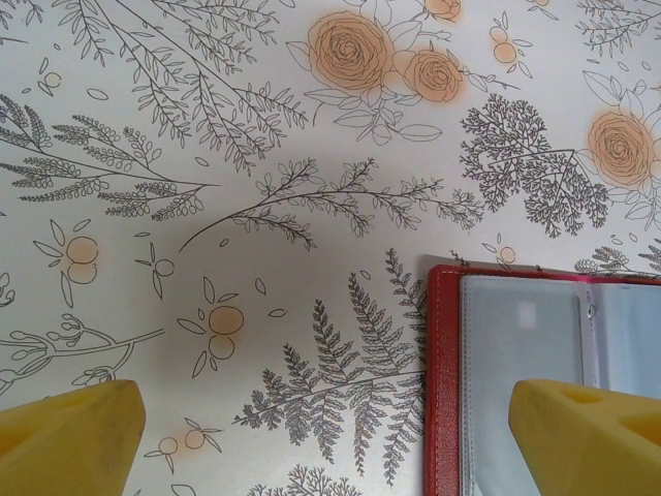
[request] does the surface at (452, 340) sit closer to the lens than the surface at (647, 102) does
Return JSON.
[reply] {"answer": true}
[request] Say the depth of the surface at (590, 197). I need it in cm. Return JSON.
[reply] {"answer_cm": 19.6}
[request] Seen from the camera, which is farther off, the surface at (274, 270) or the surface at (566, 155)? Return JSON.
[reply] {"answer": "surface at (566, 155)"}
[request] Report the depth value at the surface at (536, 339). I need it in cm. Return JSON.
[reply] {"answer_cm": 17.0}
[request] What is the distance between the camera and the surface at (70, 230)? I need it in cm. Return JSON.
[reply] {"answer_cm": 14.6}
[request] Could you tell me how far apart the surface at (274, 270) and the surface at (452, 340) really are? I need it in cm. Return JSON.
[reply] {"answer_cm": 7.7}
